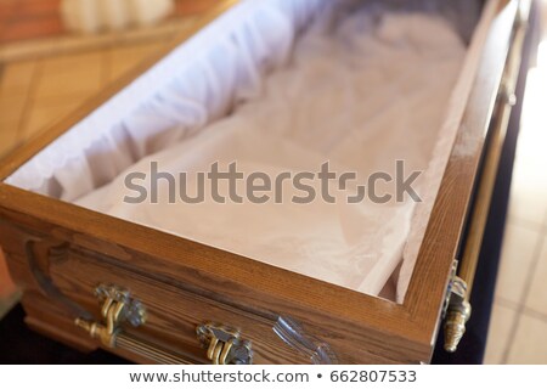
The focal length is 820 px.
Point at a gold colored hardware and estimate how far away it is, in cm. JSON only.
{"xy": [456, 314], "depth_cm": 87.8}
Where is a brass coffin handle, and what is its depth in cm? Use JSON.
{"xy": [122, 316], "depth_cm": 95.6}
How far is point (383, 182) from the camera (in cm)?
116.3
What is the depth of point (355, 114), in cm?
138.4
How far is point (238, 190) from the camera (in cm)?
114.3
